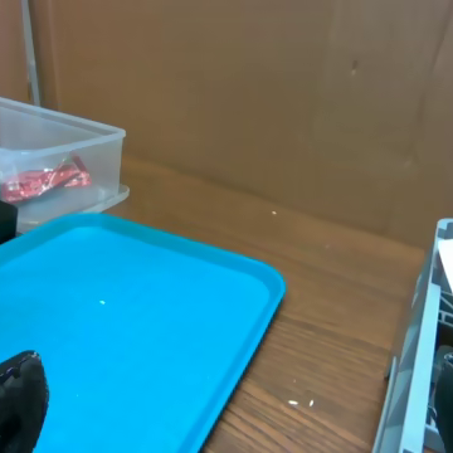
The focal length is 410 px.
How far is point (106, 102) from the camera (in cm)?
85.5
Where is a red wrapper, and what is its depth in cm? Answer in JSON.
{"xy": [32, 183], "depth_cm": 47.3}
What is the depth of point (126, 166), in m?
0.768
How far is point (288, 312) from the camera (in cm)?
42.1
